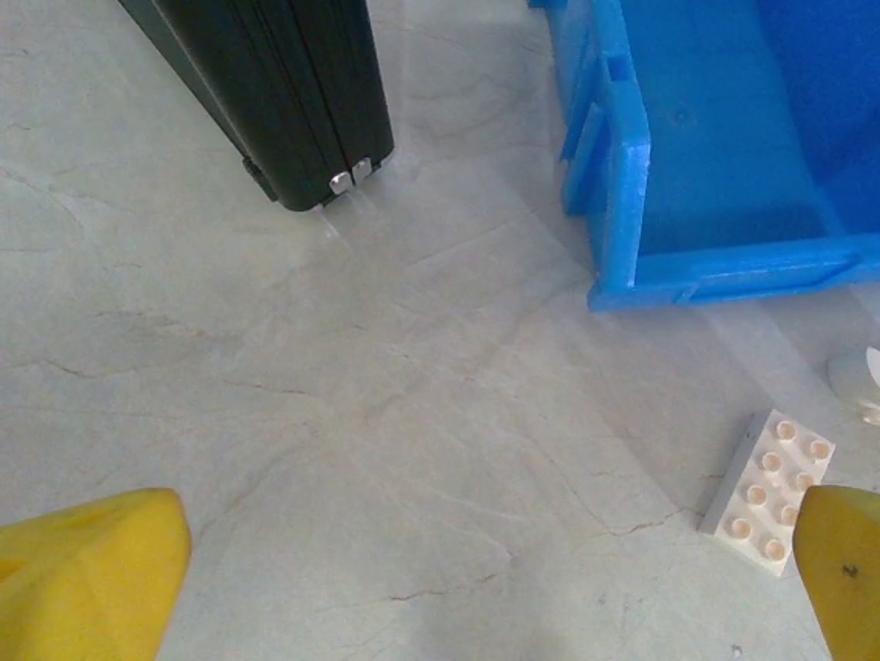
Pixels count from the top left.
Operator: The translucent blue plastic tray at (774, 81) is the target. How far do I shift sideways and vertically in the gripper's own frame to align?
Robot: It's 166 mm right and 30 mm up.
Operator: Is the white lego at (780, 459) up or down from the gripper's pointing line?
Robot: It's down in the gripper's frame.
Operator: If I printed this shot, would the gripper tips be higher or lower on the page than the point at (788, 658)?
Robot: The gripper tips are higher in the shot.
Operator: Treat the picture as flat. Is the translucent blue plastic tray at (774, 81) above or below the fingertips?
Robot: In the picture, the translucent blue plastic tray at (774, 81) is above the fingertips.
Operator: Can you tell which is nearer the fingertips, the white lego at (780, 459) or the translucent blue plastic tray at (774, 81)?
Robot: The white lego sits closer.
